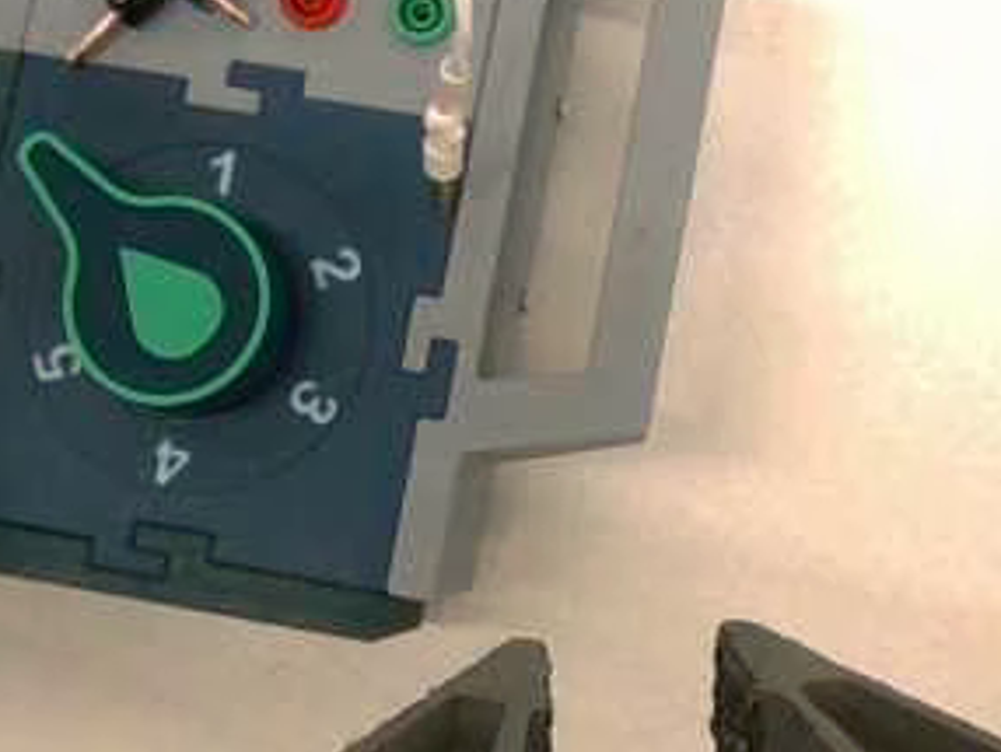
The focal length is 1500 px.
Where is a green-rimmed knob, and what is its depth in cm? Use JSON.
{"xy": [169, 274], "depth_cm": 29.6}
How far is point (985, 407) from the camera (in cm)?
38.7
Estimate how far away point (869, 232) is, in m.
0.395
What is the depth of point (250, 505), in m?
0.312
